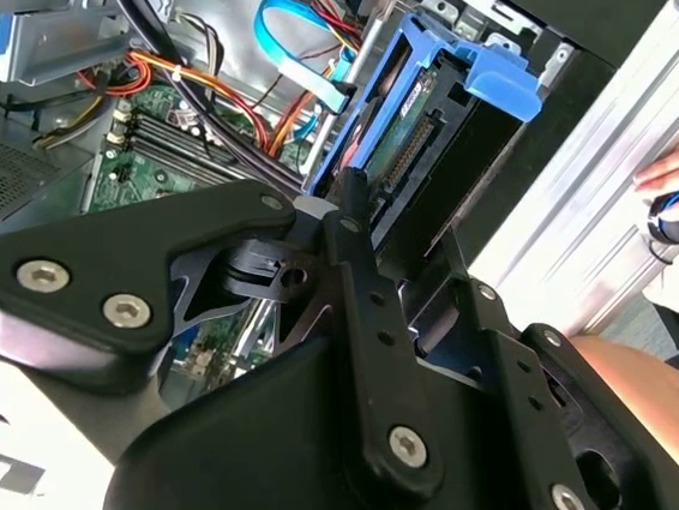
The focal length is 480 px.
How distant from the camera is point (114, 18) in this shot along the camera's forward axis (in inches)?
12.31

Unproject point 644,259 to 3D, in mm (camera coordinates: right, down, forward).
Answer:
(299, 5, 452)

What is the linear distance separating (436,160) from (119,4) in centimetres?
21.5

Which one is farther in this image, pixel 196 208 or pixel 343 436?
pixel 196 208

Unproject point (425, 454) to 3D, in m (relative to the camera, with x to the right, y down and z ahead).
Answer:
(0.012, 0.027, 0.065)

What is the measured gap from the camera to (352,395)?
71 millimetres

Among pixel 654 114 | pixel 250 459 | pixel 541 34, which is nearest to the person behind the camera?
pixel 250 459

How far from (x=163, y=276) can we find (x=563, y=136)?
0.676 feet

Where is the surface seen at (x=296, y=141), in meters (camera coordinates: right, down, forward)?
(-0.030, -0.082, 0.340)

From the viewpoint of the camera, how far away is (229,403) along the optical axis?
6.7 centimetres

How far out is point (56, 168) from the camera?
374mm

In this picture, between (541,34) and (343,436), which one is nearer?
(343,436)

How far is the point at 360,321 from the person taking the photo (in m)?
0.083

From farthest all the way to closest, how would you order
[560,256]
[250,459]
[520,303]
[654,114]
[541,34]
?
1. [520,303]
2. [560,256]
3. [654,114]
4. [541,34]
5. [250,459]

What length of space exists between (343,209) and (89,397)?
0.078 metres

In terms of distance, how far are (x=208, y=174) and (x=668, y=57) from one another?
384 millimetres

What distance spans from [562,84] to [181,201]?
188mm

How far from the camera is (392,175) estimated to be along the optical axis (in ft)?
0.446

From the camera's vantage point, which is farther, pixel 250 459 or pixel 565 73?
pixel 565 73

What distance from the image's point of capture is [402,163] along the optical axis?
0.438 feet

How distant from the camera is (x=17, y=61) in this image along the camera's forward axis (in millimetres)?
231

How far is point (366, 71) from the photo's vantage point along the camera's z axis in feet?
0.774

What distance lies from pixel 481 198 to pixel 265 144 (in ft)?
0.530
